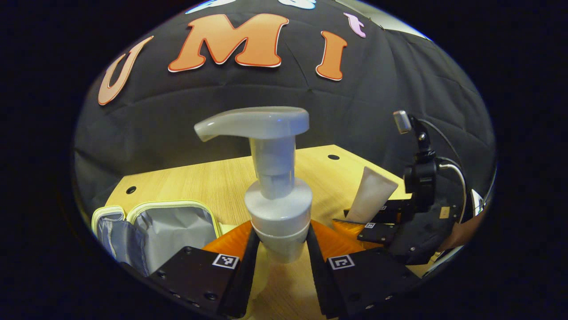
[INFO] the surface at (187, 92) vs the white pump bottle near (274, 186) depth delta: 225 mm
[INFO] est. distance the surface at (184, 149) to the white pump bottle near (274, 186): 503 mm
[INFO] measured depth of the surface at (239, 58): 297 mm
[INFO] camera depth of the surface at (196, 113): 363 mm
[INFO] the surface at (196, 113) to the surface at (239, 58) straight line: 239 mm
